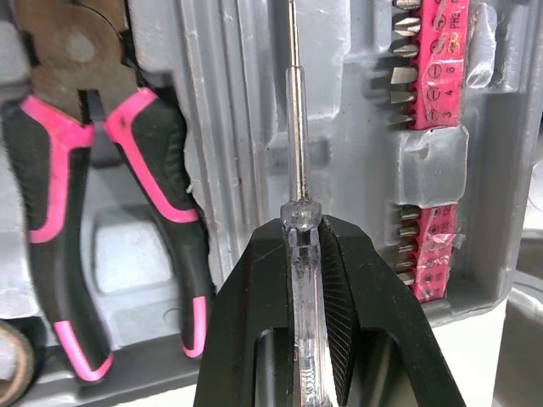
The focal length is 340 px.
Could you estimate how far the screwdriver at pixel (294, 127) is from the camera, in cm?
Relative to the camera, the screwdriver at pixel (294, 127) sits at a depth of 10.0 cm.
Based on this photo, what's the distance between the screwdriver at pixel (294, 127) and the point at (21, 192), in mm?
The 3D distance between the screwdriver at pixel (294, 127) and the point at (21, 192) comes to 82 mm.
